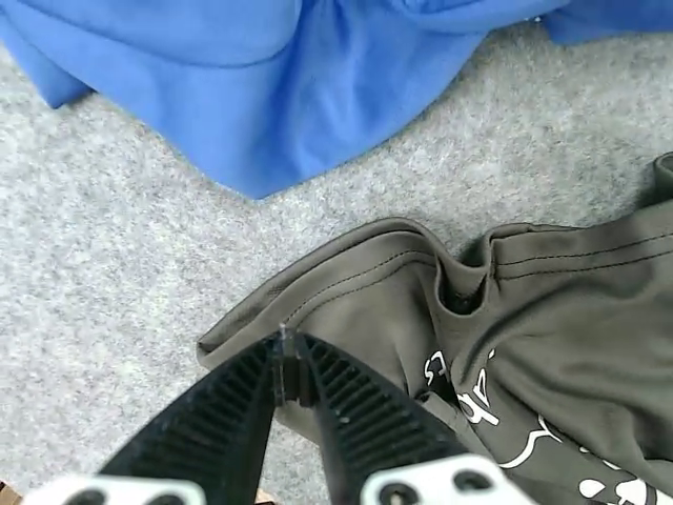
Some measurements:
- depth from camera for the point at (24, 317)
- 20.9cm
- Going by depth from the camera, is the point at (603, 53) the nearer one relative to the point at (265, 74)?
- No
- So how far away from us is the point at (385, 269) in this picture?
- 19.5cm
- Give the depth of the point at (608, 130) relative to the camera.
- 18.5cm
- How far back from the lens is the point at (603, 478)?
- 20.7cm
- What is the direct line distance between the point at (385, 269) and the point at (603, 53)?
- 11.2cm
